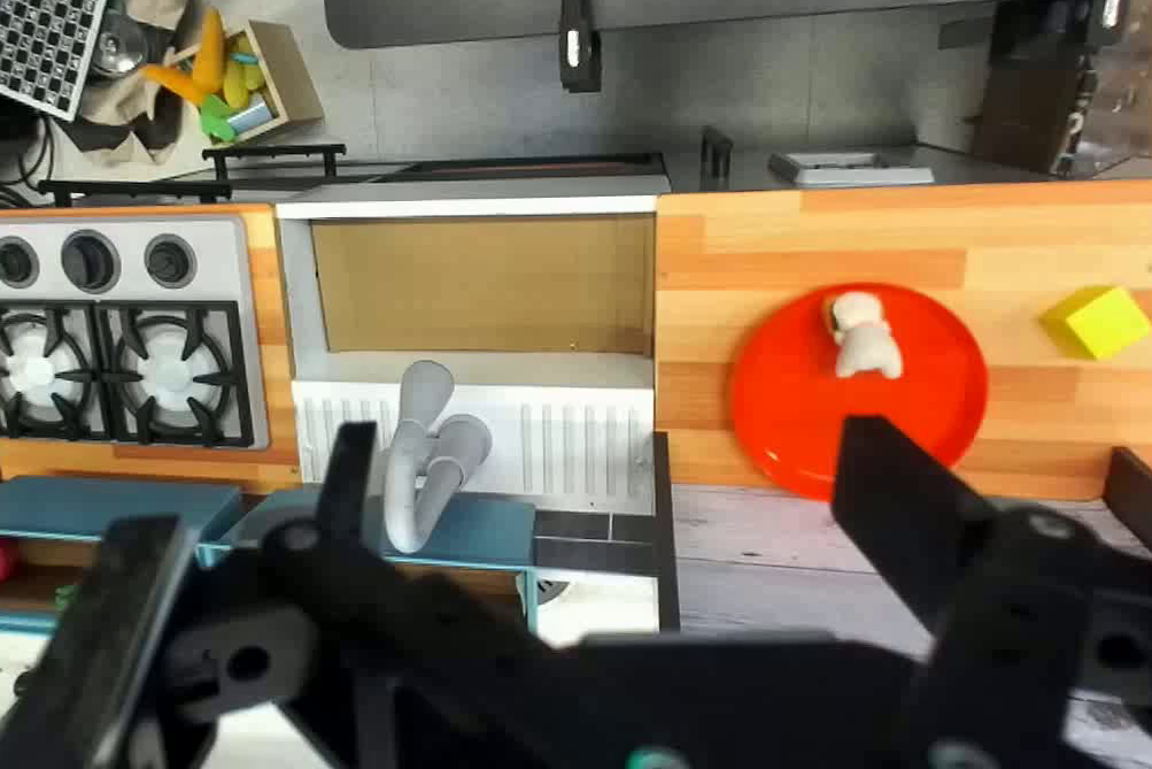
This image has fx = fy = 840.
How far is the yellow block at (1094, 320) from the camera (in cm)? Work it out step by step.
Physical span ≈ 5.2 cm
Edges: (1076, 291), (1115, 355)
Span in the image = √((1115 - 1076)² + (355 - 291)²) = 75 px
Depth = focal length × physical span / span in the image = 840 × 5.2 / 75 = 58.2 cm
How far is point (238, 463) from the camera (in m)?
0.831
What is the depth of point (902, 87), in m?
1.133
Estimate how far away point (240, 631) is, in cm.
11.1
